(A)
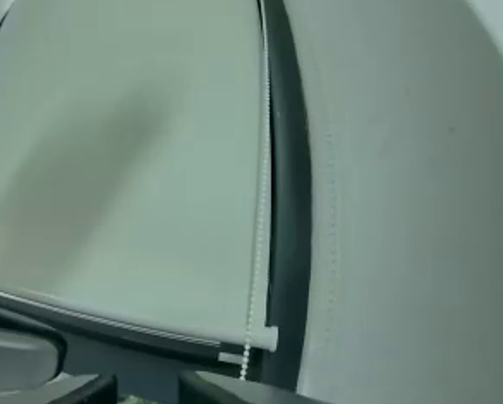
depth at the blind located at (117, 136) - 0.345 m
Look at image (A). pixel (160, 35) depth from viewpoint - 0.423 m
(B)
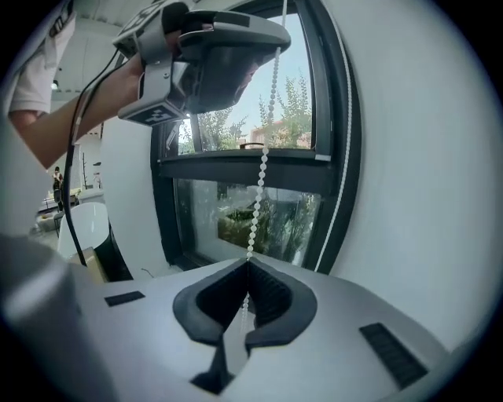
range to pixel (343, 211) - 0.192 m
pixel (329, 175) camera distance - 0.238 m
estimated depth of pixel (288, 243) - 0.447 m
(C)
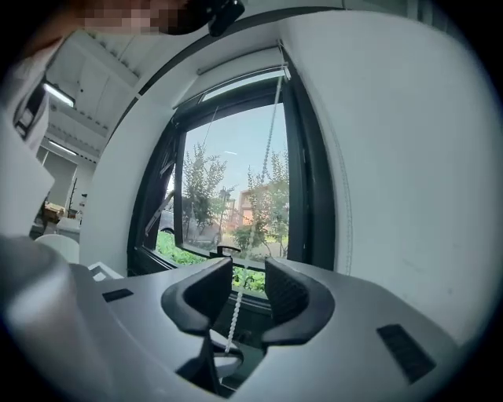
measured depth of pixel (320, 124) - 0.224 m
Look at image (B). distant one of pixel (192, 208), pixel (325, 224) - pixel (192, 208)
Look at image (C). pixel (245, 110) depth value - 0.528 m
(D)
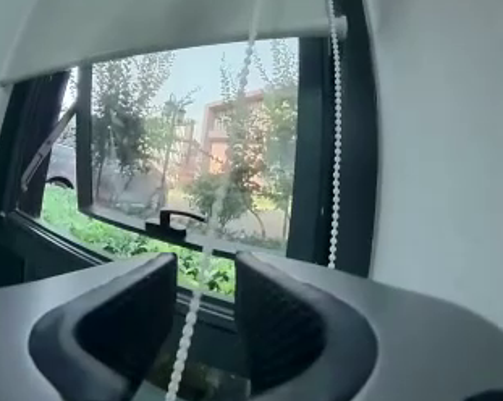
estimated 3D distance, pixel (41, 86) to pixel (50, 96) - 0.046 m
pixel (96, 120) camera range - 0.608 m
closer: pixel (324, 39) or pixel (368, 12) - pixel (368, 12)
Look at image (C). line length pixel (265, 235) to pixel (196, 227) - 0.386 m
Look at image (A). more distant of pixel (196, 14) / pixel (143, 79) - pixel (196, 14)
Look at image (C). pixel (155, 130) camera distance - 0.534 m
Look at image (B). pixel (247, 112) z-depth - 0.483 m
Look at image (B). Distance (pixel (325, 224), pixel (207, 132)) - 0.720 m
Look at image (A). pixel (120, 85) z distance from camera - 0.382 m
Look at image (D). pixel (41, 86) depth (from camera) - 0.461 m
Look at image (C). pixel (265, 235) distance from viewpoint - 0.472 m
